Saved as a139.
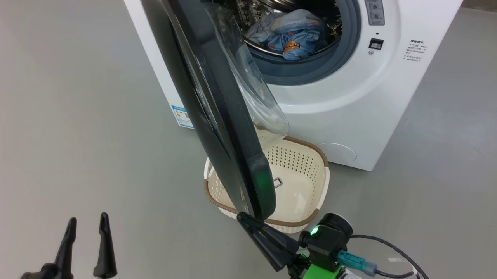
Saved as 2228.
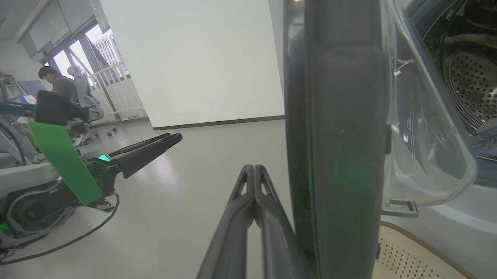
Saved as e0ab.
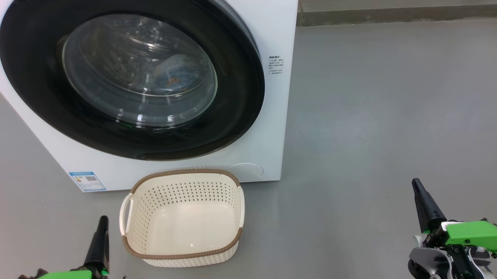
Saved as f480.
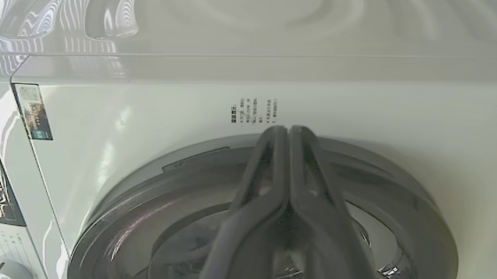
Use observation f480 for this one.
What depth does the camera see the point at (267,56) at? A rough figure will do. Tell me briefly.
The camera sees the point at (267,56) at a depth of 0.5 m.

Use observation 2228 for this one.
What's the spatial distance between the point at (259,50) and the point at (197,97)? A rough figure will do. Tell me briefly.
Straight-line distance, the point at (259,50) to the point at (197,97): 0.8 m.

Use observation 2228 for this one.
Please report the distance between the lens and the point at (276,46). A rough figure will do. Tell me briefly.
Seen from the camera, the point at (276,46) lies at a depth of 1.5 m.

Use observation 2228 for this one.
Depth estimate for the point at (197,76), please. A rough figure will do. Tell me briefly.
The camera sees the point at (197,76) at a depth of 2.0 m.

